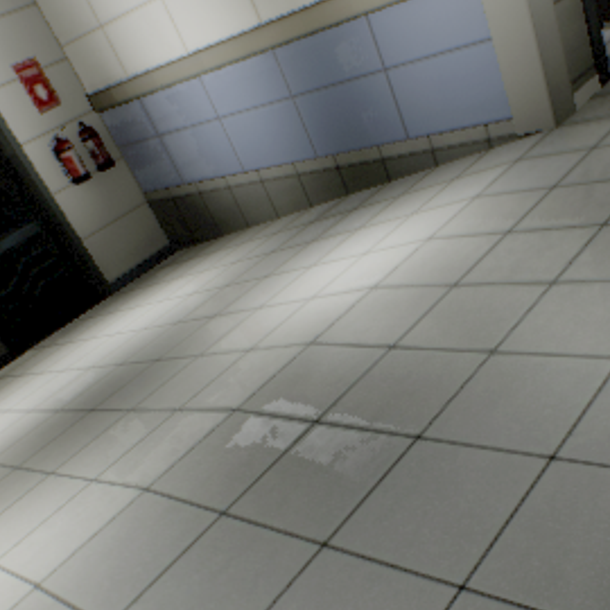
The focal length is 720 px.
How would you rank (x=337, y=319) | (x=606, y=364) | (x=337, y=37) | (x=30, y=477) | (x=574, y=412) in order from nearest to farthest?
(x=574, y=412) < (x=606, y=364) < (x=337, y=319) < (x=30, y=477) < (x=337, y=37)

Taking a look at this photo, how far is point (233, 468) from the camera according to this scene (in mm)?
2655

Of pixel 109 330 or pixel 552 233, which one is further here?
pixel 109 330

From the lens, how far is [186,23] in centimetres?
662

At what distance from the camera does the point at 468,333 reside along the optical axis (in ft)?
9.22

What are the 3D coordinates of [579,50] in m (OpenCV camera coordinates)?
(1.85, -1.65, 4.95)

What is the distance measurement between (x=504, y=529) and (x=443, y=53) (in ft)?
13.1

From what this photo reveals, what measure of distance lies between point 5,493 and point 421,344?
2230mm

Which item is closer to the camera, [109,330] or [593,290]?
[593,290]

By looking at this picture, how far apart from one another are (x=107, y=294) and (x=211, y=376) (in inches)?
187

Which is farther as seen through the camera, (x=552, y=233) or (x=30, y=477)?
(x=30, y=477)

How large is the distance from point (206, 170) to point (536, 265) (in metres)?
4.95

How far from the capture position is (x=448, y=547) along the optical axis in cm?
181

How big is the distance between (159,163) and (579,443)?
6681 millimetres

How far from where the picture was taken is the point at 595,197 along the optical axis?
3480 millimetres

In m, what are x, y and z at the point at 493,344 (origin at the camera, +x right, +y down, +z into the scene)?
(0.71, 0.16, 2.65)

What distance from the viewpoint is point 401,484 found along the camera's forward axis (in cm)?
214

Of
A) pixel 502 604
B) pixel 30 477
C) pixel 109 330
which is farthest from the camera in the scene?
pixel 109 330

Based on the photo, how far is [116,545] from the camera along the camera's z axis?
2.53 metres

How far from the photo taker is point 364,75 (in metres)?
5.62

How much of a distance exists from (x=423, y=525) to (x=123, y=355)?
3597 mm

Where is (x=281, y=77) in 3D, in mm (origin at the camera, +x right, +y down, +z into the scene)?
(-133, -1731, 6206)

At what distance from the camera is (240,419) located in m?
2.99
